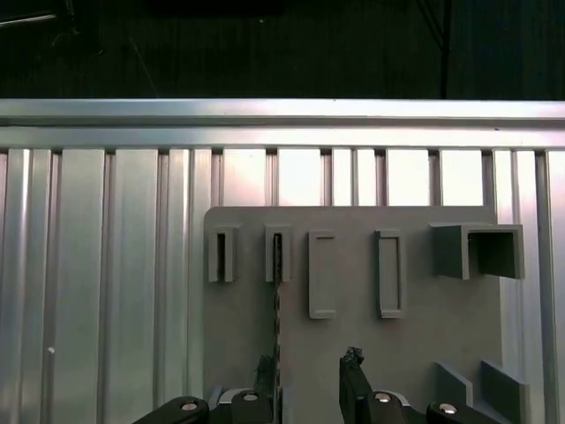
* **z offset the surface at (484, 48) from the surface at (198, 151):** 833 mm
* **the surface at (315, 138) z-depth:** 257 mm
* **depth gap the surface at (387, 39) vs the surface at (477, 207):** 830 mm
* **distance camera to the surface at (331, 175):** 258 mm
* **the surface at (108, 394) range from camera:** 247 mm
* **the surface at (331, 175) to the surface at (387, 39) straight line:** 1019 mm
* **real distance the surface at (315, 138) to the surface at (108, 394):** 237 mm
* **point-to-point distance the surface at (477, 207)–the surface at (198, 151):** 207 mm
